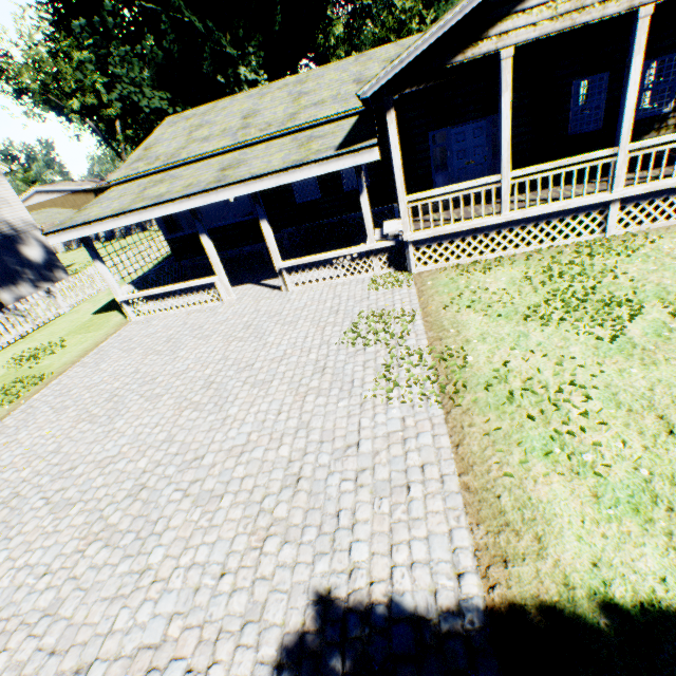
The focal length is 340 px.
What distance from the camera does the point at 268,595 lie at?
343 cm

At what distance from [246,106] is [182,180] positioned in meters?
6.45

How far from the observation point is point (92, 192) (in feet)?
183

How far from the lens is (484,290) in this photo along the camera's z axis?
7844mm

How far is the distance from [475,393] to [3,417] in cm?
1067

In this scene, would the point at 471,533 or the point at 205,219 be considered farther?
the point at 205,219

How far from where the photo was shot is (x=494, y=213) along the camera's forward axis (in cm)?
938

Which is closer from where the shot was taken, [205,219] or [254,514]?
[254,514]

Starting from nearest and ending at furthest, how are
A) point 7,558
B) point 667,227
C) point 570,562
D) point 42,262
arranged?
point 570,562, point 7,558, point 667,227, point 42,262

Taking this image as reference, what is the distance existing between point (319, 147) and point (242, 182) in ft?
7.59

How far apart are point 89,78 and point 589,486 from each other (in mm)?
40996

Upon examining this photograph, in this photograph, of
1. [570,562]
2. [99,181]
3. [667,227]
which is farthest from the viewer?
[99,181]

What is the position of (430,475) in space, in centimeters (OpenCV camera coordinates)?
(113, 169, 414)

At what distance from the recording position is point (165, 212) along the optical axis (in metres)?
9.52

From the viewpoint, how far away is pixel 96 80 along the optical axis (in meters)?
30.4

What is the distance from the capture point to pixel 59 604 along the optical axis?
3869 mm

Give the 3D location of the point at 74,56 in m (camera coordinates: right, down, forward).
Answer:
(-21.03, -22.46, 26.97)

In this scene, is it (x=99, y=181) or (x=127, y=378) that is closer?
(x=127, y=378)

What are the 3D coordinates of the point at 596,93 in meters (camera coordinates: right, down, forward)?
(12.30, -11.64, 16.09)

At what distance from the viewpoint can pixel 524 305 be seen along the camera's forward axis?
6.90m

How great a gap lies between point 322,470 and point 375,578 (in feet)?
4.91

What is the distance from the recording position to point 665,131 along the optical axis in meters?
11.4

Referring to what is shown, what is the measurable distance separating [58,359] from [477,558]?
12655 millimetres
